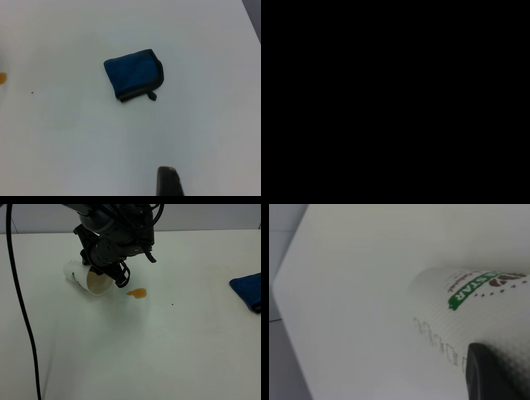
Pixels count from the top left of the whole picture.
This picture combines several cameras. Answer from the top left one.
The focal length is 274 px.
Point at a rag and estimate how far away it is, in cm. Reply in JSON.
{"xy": [132, 72], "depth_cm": 57.4}
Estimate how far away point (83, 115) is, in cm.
54.5
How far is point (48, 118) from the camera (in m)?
0.546
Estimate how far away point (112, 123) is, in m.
0.533
